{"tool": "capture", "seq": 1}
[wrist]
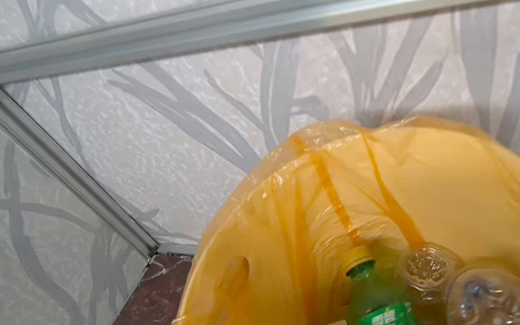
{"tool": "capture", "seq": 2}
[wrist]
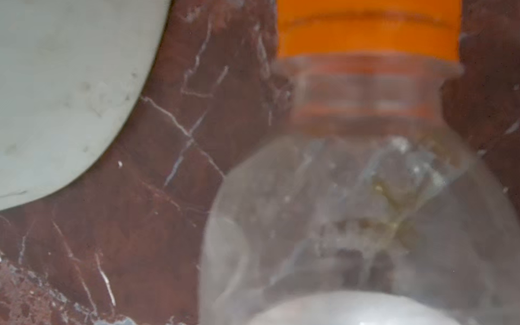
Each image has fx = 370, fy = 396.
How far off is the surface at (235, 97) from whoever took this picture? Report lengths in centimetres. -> 11.5 centimetres
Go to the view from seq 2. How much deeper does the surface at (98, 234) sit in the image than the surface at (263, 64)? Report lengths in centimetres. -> 4.5 centimetres
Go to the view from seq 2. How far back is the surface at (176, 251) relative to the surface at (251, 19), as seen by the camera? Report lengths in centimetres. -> 2.7 centimetres
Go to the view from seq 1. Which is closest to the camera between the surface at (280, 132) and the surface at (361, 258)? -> The surface at (361, 258)
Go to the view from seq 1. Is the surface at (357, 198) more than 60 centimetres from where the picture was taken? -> No
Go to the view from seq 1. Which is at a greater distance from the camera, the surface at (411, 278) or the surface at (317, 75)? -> The surface at (317, 75)
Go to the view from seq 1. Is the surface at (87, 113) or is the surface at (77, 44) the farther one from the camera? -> The surface at (87, 113)
